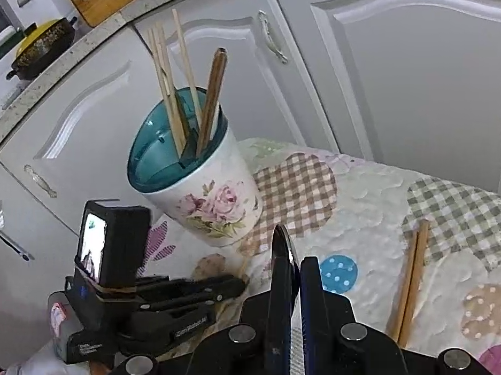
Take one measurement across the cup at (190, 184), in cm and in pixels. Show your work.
True size ≈ 10.3 cm
Opposite edges: (168, 215), (230, 130)
Size in pixels = √((230 - 168)² + (215 - 130)²) = 105 px
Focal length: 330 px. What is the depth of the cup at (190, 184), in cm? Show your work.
Depth = focal length · true size / size in pixels = 330 · 10.3 / 105 = 32.4 cm
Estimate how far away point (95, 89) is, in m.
0.670
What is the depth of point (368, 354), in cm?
6.9
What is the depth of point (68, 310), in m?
0.186
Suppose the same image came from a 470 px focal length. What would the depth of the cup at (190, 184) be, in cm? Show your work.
Depth = focal length · true size / size in pixels = 470 · 10.3 / 105 = 46.1 cm
